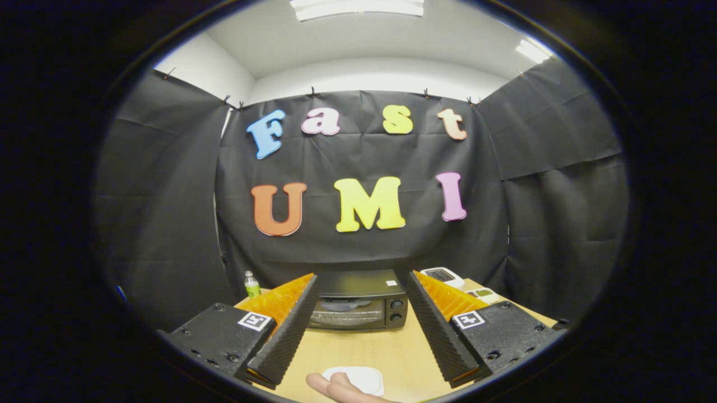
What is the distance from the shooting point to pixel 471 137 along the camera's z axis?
0.994 m

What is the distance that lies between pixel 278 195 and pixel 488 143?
142.5cm

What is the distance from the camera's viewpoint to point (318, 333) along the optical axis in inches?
17.04

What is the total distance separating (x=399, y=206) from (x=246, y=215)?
828mm

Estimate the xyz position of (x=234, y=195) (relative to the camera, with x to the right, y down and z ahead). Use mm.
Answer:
(-721, -57, 820)

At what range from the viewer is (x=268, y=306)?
0.263ft

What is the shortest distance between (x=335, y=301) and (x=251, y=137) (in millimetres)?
1145

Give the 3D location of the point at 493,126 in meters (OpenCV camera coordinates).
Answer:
(0.948, -0.652, 0.931)

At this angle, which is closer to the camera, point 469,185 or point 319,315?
point 319,315

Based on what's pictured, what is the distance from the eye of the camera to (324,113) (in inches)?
39.02

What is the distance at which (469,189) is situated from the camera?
95.3 cm

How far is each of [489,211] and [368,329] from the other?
3.276 ft

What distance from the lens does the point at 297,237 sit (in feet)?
2.772

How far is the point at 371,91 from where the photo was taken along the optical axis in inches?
41.50

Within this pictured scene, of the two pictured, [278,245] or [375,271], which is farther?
[278,245]

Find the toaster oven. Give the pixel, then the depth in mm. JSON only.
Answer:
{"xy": [358, 302], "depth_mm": 436}

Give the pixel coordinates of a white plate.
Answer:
(358, 376)

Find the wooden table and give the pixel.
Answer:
[364, 350]

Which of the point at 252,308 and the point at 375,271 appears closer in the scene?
the point at 252,308

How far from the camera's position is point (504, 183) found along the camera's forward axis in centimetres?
91.6
